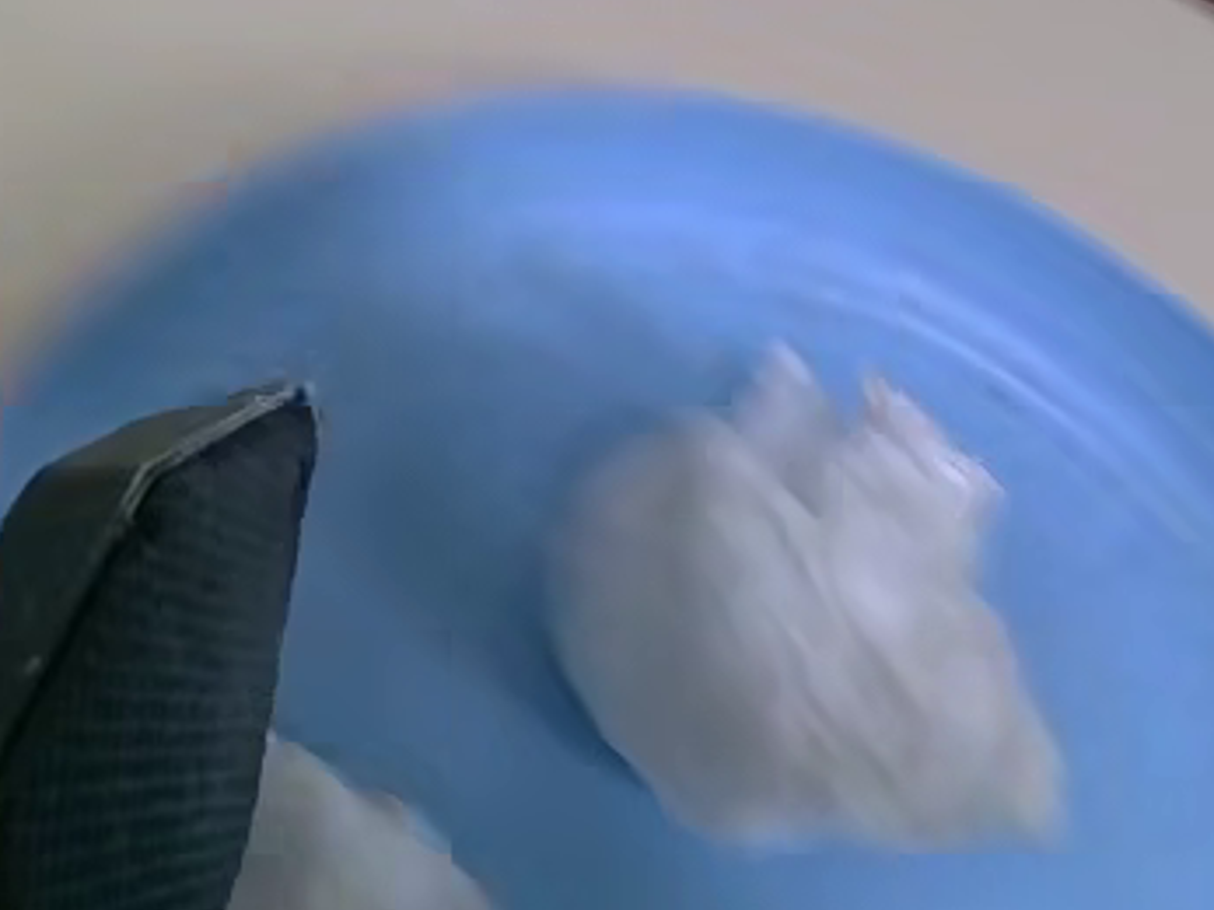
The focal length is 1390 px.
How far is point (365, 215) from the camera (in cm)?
16.7
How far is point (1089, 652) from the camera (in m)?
0.192
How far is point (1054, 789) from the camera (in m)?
0.171
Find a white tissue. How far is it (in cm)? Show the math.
Position in the image: (781, 638)
Edge pixels: (569, 671), (971, 577)
Span in the image = sqrt((971 - 569)**2 + (671 - 577)**2) = 413 px
True span ~ 4.7 cm
Depth = focal length * true span / span in the image = 1390 * 4.7 / 413 = 15.8 cm
